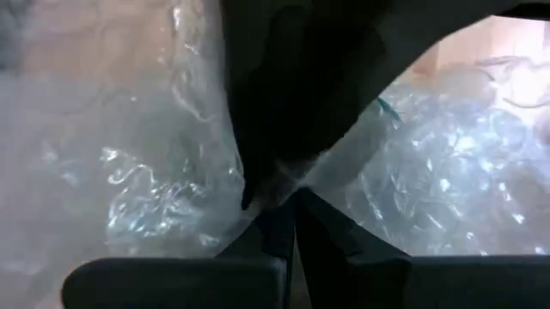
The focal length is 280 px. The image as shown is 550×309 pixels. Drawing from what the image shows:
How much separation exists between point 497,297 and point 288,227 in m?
0.045

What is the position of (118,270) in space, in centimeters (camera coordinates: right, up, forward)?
(-1.9, -1.4, 3.4)

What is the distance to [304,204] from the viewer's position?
88mm

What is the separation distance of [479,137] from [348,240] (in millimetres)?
118

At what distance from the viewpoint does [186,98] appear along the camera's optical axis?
0.516 ft

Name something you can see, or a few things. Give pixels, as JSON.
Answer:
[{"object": "wrap", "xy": [273, 190]}]

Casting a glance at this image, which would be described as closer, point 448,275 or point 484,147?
point 448,275

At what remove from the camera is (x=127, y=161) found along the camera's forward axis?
15.2cm

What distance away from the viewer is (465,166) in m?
0.136

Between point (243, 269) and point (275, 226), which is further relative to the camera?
point (275, 226)

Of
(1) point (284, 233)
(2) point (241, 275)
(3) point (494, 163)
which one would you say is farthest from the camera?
(3) point (494, 163)

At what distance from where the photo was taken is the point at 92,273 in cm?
3.4

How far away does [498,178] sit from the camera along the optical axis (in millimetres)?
136

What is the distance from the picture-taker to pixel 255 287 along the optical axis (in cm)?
3.4

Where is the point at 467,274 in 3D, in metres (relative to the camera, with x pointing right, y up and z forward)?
(0.024, -0.015, 0.034)

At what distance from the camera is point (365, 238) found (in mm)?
66

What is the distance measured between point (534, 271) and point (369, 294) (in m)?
0.021

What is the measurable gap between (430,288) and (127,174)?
6.01 inches
